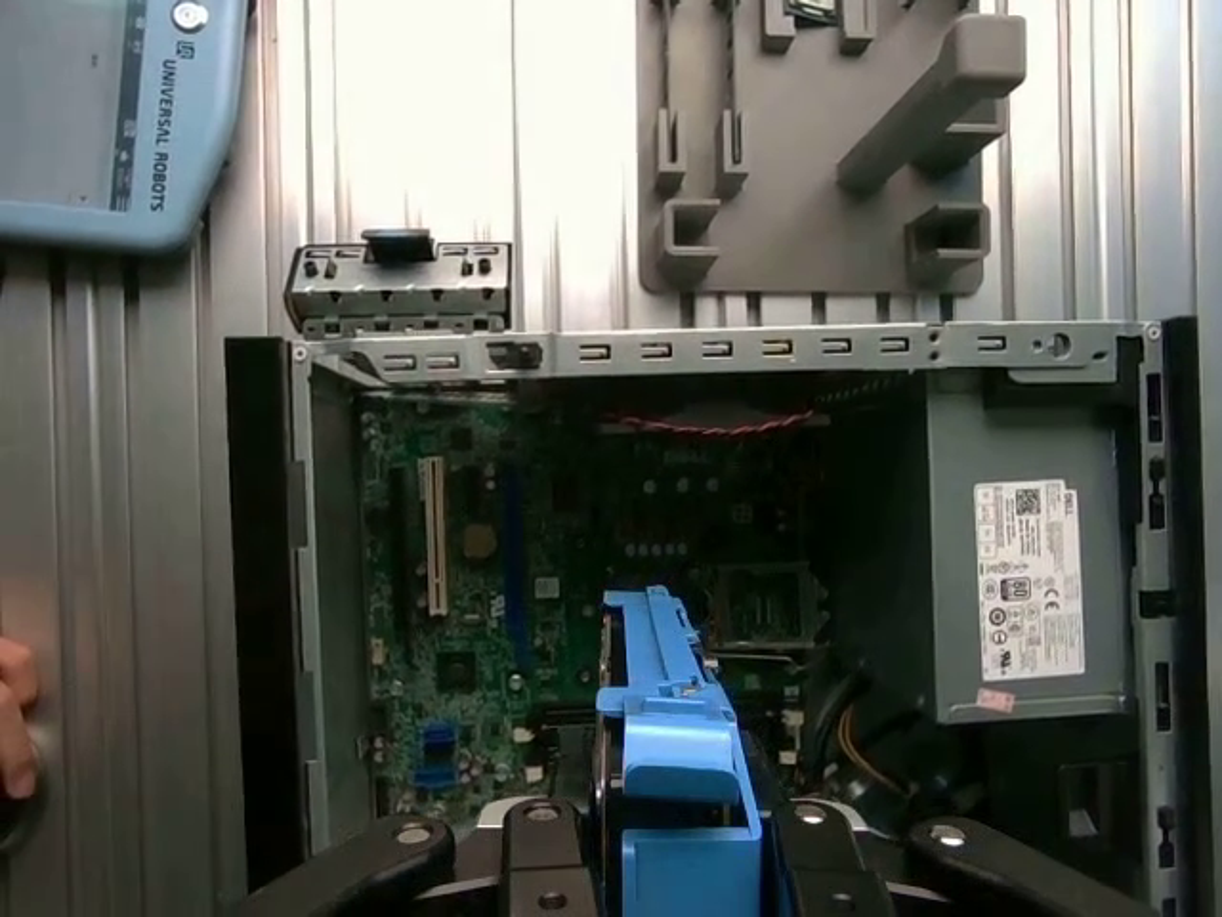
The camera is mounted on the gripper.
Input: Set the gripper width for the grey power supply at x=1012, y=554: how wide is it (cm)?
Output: 11.8 centimeters
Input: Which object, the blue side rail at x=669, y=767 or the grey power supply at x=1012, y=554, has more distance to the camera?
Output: the grey power supply
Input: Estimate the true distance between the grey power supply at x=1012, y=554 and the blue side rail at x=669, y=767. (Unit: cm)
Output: 23.6 centimeters
